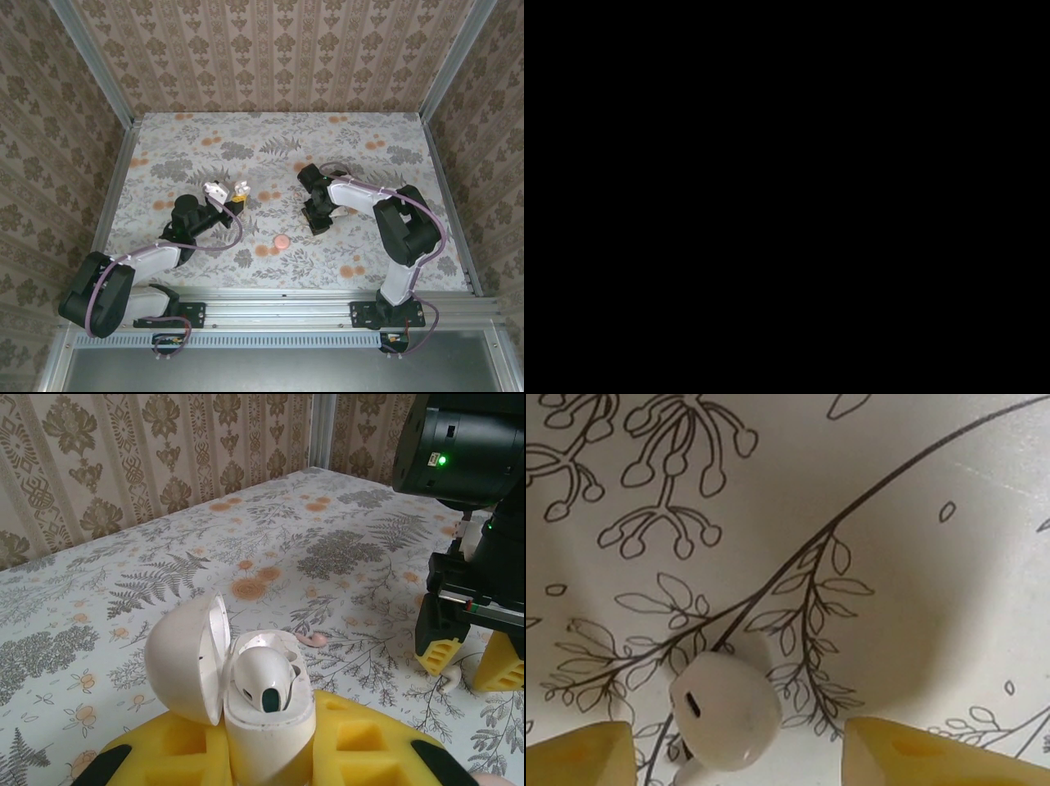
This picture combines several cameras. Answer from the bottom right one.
- Judging by the image, how wide do you think the loose earbud located at column 724, row 709 is? Give it in inches.
- About 0.6 inches, judging by the image.
- i need the depth for the loose earbud located at column 724, row 709
Give it in inches.
- 3.3 inches, roughly.
